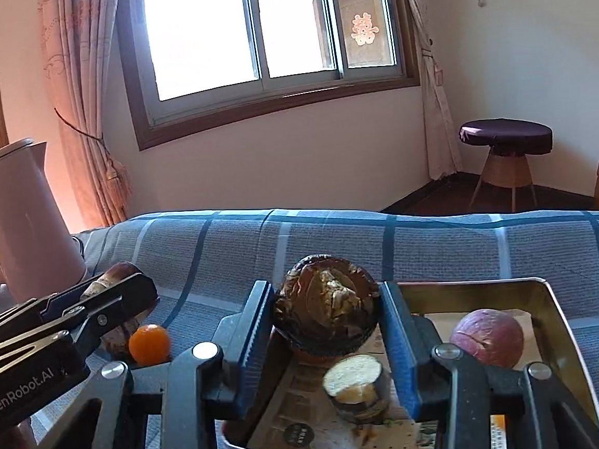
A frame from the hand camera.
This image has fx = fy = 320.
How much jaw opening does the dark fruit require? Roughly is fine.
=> Looks like 37 millimetres.
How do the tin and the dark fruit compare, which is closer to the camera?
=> The dark fruit is nearer the lens.
